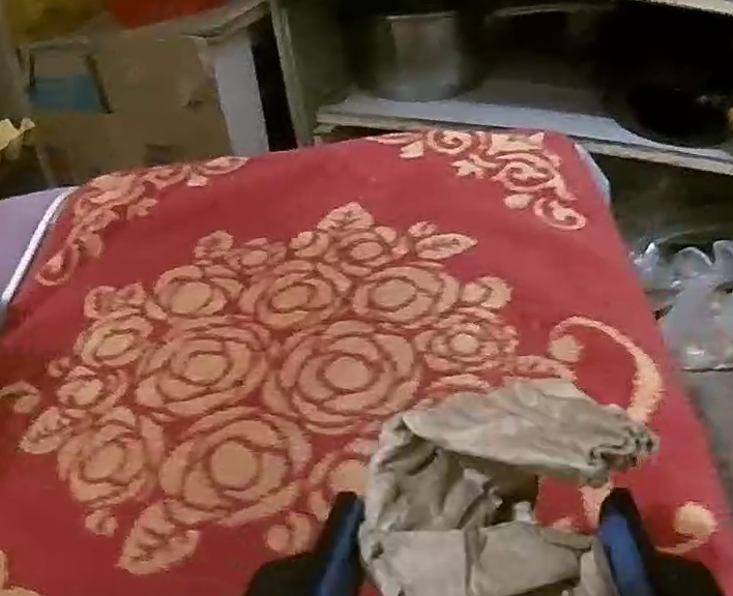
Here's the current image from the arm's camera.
[INFO] pixel column 81, row 533 depth: 21.5 centimetres
[INFO] additional distance pixel column 643, row 248 beyond the brown paper wad @ column 494, row 539: 69.2 centimetres
[INFO] closer: pixel column 490, row 100 or pixel column 238, row 527: Pixel column 238, row 527
